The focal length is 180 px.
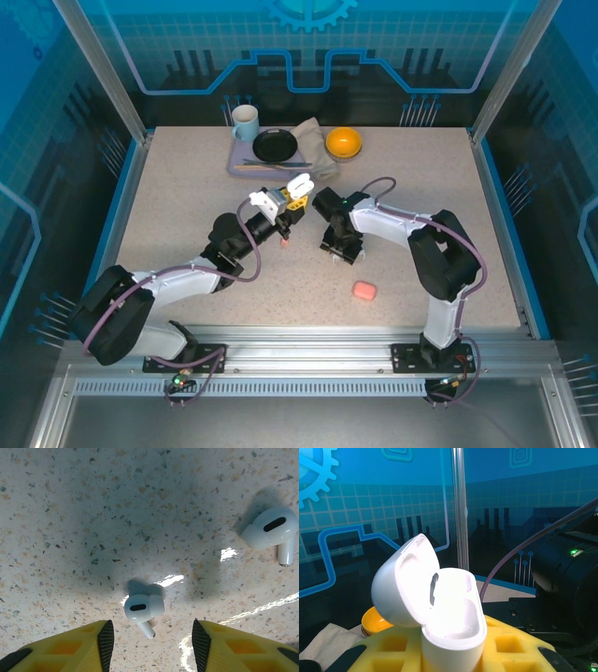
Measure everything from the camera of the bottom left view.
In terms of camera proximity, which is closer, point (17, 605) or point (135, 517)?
point (135, 517)

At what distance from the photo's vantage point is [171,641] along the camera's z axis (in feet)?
0.397

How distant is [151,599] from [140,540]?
0.107 feet

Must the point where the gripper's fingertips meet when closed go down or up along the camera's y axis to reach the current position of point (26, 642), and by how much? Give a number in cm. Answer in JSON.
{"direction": "down", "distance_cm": 2.4}

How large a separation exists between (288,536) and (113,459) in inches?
3.11

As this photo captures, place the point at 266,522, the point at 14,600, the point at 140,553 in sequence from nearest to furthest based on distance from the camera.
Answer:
1. the point at 266,522
2. the point at 140,553
3. the point at 14,600

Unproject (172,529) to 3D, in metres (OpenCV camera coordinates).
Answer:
(0.011, -0.016, 0.089)

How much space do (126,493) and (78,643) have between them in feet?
0.216

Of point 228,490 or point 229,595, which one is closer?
point 228,490

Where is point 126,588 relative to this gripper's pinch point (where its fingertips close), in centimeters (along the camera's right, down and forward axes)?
(-1.5, -1.9, 1.2)

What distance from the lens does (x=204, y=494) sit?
0.266 ft

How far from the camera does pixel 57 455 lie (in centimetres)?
7.9

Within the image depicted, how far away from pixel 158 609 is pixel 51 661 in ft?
0.181

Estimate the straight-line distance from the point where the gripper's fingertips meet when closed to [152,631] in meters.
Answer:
0.019

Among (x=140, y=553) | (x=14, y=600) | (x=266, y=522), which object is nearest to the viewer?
(x=266, y=522)

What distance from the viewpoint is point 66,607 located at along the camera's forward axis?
115 mm

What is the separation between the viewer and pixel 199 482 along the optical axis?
79mm

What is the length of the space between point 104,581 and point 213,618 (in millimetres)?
69

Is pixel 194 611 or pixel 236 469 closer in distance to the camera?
pixel 236 469

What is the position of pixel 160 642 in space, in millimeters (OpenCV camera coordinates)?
(7, 54, 122)

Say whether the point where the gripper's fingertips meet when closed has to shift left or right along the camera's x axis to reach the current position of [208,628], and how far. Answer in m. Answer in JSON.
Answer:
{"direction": "right", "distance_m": 0.024}

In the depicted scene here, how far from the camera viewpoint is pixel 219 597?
0.104 metres

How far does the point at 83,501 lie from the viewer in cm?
8.6

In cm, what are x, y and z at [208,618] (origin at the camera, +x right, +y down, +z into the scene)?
(3.6, 3.5, 11.1)

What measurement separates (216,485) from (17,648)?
0.171 metres

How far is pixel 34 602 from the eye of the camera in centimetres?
11.5

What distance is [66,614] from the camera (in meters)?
0.118
